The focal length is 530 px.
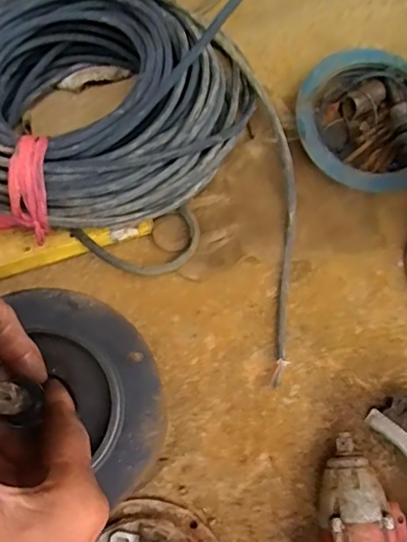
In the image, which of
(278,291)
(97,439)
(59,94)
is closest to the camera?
(97,439)

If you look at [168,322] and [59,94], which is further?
[59,94]

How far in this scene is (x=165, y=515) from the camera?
448 millimetres

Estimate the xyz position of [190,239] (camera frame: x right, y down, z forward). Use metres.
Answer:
(-0.014, -0.031, 0.536)

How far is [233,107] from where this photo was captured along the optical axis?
0.536m

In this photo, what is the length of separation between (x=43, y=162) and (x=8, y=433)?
267mm

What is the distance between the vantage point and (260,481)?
0.473 meters

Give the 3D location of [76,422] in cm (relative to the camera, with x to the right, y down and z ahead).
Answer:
(-6.3, 7.5, 25.2)

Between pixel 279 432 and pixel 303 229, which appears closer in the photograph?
pixel 279 432

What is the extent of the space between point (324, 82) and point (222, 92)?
0.370ft

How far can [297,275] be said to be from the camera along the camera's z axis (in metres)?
0.539

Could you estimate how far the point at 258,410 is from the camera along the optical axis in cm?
49.4

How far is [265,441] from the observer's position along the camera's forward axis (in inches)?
19.13

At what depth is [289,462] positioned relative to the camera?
0.479 m

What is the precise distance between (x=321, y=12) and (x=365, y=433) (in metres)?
0.464

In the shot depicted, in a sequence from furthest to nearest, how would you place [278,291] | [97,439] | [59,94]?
1. [59,94]
2. [278,291]
3. [97,439]

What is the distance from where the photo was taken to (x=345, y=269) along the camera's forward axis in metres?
0.538

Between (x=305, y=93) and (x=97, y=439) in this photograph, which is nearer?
(x=97, y=439)

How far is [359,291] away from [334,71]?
22.3 cm

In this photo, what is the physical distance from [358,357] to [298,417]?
8.3 cm

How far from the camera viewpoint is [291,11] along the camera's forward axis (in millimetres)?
642

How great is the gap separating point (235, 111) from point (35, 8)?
22.3 centimetres

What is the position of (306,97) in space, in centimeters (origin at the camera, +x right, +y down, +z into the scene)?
(10.0, -16.8, 55.1)
